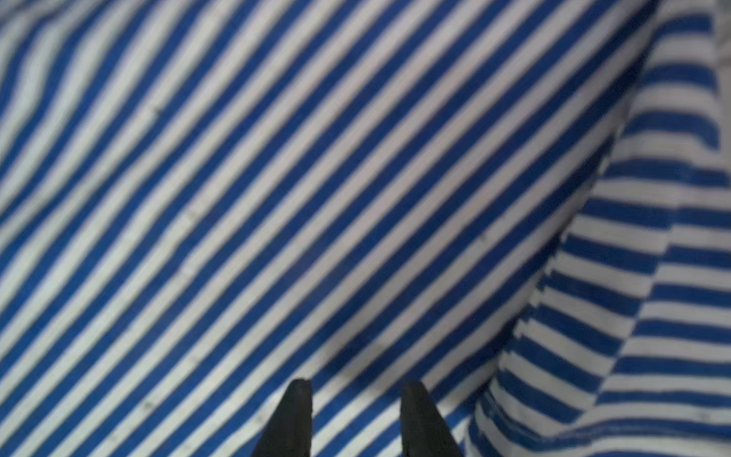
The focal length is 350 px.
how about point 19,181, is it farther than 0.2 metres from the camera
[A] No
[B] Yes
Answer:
A
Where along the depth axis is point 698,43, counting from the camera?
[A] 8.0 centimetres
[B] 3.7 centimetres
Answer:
A
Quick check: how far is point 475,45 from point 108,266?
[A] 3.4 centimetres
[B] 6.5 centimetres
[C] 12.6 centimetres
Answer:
C
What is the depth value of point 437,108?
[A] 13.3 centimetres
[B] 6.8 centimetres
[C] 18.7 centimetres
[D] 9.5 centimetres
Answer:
D
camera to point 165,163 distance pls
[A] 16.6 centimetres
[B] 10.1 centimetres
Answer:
B
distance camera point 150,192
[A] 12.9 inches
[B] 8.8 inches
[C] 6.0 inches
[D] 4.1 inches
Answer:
D
